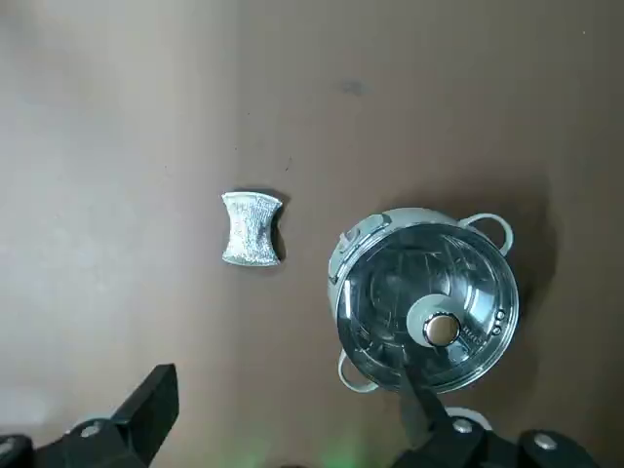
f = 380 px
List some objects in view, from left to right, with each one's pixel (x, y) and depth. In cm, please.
silver sponge: [251, 214], 59.0 cm
white pot: [359, 239], 50.8 cm
clear glass lid: [442, 300], 45.5 cm

